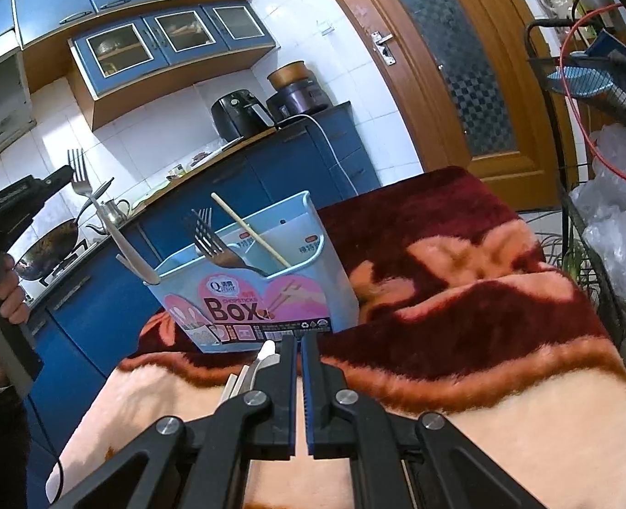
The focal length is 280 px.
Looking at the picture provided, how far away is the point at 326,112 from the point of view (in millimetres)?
1283

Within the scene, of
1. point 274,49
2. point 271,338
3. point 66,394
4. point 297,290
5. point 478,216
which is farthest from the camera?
point 274,49

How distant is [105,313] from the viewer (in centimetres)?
62.5

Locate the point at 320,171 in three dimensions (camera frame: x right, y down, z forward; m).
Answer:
(0.036, -0.378, 1.247)

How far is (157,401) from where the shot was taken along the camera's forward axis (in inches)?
9.32

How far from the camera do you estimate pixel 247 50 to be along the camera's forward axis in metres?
1.213

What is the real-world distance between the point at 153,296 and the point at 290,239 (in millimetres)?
672

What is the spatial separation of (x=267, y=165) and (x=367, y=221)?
76.5 cm

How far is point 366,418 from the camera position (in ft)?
0.222

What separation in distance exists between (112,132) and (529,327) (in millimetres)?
1539

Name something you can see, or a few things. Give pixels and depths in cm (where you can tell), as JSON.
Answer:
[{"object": "white-handled fork", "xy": [111, 223]}, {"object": "wire rack", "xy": [596, 265]}, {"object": "chopstick", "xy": [249, 231], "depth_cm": 25.4}]

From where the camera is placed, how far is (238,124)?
116.3cm

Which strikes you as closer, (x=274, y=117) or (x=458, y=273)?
(x=458, y=273)

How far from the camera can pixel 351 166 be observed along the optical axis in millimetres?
1410

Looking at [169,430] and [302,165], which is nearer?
[169,430]

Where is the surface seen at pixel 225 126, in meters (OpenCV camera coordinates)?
(-0.405, -0.620, 1.201)

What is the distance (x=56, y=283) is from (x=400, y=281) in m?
0.814

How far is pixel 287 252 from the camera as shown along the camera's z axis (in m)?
0.263
